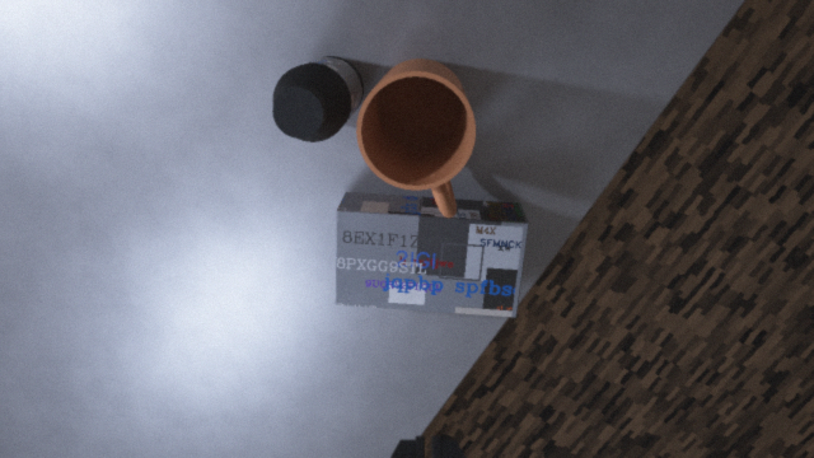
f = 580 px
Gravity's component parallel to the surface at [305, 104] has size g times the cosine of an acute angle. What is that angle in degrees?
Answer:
Around 90°
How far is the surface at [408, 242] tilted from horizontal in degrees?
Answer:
Around 0°
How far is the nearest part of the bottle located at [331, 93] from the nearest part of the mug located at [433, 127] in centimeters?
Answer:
Around 0.9 centimeters
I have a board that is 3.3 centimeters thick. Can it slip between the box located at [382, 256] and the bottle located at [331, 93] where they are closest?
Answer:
Yes
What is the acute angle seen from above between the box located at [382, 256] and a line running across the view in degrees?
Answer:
Around 3°
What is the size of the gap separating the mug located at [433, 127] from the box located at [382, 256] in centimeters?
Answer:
Around 0.7 centimeters
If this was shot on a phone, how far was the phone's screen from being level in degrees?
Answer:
Around 20°
